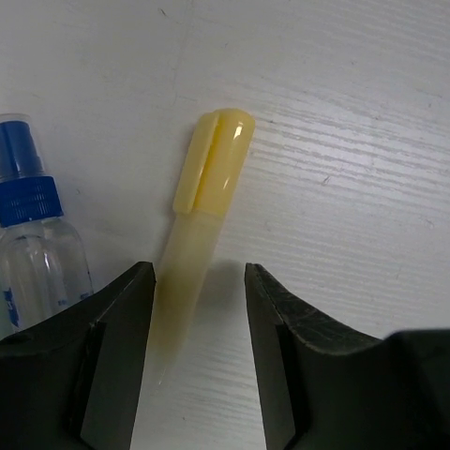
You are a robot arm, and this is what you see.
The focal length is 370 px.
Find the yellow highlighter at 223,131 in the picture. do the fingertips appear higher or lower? lower
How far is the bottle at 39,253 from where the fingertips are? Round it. roughly 6 cm
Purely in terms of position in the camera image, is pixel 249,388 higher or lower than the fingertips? lower
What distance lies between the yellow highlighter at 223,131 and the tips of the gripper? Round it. roughly 6 cm
